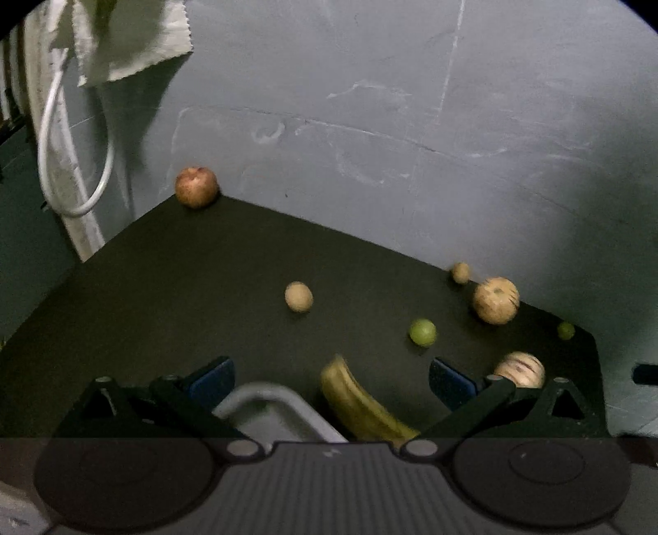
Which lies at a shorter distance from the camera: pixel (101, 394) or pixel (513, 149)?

pixel (101, 394)

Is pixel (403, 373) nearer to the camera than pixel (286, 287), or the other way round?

pixel (403, 373)

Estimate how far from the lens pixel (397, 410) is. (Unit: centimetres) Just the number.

24.2

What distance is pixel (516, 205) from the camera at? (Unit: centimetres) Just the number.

29.1

